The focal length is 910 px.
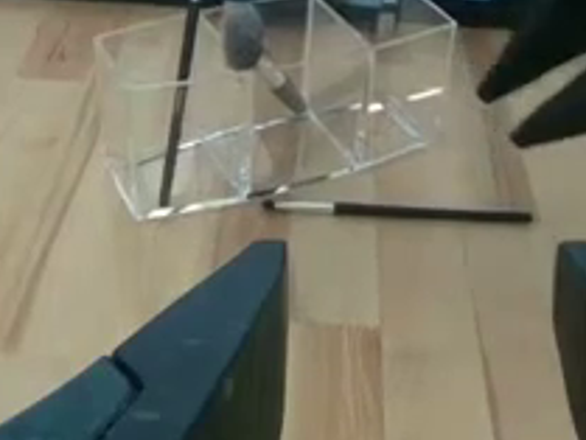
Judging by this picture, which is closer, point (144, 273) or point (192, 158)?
point (144, 273)

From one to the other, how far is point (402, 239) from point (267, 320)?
38.2 cm

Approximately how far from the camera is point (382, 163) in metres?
0.514

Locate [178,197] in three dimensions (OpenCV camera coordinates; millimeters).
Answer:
(-60, -13, 483)

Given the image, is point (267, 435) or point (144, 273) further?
point (144, 273)

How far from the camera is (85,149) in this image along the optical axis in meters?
0.511

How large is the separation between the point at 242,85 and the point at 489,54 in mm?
178

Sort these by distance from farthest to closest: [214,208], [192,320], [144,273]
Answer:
[214,208] > [144,273] > [192,320]

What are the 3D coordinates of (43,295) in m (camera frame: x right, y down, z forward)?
(-0.113, 0.034, 0.426)

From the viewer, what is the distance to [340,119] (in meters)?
0.547

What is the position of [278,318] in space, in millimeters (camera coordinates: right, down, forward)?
(-1, 10, 96)

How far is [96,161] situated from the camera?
50.5 centimetres

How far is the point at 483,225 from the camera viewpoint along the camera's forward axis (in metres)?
0.477

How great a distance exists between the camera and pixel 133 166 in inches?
19.69

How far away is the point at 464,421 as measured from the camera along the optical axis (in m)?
0.382

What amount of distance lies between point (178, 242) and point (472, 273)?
0.480 feet

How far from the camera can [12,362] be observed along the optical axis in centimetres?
39.7

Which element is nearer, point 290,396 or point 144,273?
point 290,396

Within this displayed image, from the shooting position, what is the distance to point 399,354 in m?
0.409

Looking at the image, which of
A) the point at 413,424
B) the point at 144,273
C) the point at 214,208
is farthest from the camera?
the point at 214,208

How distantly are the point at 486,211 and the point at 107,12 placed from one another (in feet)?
1.016

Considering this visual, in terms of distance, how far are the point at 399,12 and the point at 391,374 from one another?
0.313 m

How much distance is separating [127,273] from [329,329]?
0.100m
